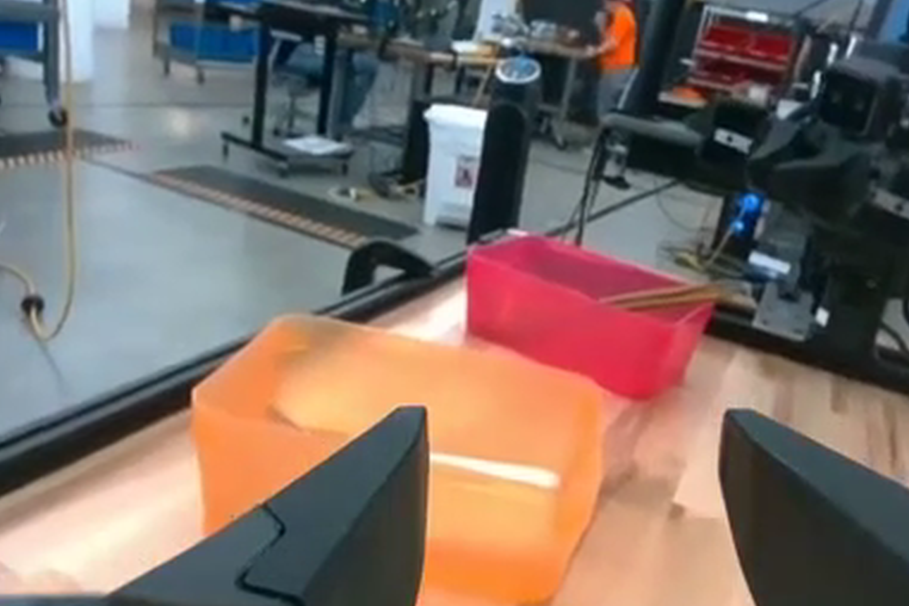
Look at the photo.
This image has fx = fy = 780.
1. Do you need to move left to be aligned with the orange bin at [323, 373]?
Yes
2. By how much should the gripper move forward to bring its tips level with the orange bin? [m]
0.308 meters
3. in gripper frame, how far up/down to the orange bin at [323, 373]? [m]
0.133 meters down
